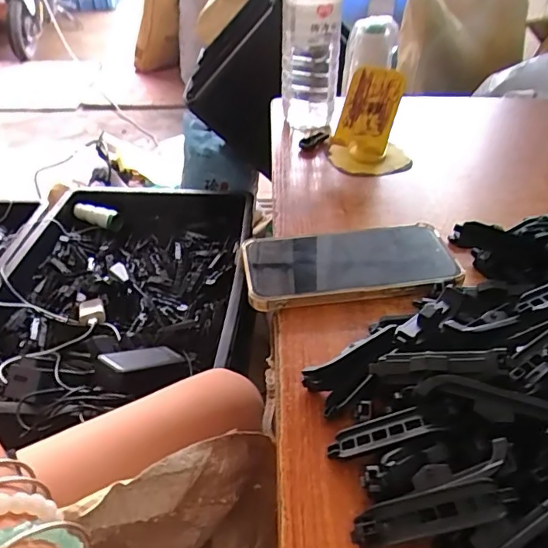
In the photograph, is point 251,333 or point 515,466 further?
point 251,333

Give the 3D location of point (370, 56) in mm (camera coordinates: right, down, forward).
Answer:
(121, -272, 641)

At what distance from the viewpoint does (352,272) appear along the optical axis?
44.4 cm

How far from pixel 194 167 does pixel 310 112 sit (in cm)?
56.6

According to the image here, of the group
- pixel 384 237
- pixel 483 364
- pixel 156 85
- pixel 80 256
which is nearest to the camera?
pixel 483 364

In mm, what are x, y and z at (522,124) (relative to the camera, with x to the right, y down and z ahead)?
(362, -218, 748)

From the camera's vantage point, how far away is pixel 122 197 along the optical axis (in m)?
1.116

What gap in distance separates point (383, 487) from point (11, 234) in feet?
3.324

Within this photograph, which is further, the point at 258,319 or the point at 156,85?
the point at 156,85

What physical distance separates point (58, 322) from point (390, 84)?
25.14 inches

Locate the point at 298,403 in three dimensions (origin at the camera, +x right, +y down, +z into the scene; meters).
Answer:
(0.015, 0.081, 0.321)

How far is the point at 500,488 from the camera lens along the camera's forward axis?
0.777 feet

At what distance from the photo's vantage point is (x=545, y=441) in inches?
9.90

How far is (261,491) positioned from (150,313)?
1.837 ft

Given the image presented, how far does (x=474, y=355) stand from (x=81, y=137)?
2149 millimetres

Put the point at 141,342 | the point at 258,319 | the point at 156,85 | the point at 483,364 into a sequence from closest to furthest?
the point at 483,364, the point at 141,342, the point at 258,319, the point at 156,85

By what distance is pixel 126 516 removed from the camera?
294 millimetres

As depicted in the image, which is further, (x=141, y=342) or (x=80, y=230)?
(x=80, y=230)

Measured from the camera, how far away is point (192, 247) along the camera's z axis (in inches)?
40.66

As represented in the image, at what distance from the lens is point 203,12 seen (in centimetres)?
201.4

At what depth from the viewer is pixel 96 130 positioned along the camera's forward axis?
2.176 metres

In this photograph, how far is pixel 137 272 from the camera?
1.009 m

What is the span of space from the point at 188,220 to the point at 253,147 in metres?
0.212
